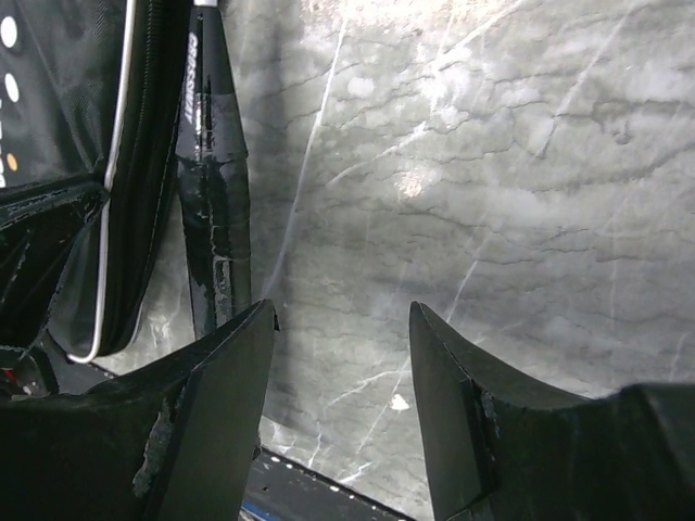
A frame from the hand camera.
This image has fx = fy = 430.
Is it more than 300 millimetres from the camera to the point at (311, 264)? no
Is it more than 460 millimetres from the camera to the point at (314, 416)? no
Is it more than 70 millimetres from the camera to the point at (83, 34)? yes
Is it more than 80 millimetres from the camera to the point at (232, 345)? yes
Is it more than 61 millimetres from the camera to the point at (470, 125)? yes
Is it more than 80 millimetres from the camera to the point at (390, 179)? yes
